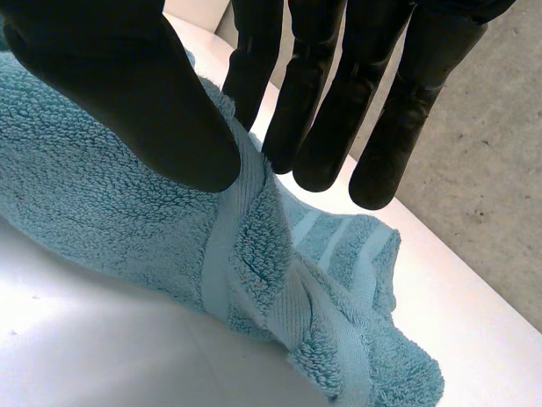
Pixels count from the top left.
At what distance from the camera does the surface at (x=533, y=257) appear (millimetres)? No need to be exact. Number only. 538
How far is the surface at (x=370, y=109) from where the picture was taken (millimetres)? No need to be exact. Number only. 686
How far into the scene is the surface at (x=461, y=158), counting from the camera (millimetres)? No need to be exact. Number only. 593
What depth would a depth sensor at the camera report for the surface at (x=523, y=37) (millimetres)? No need to be exact. Number only. 532
How far into the scene is the surface at (x=500, y=49), counting from the camera (millimetres)? No need to be exact. Number only. 550
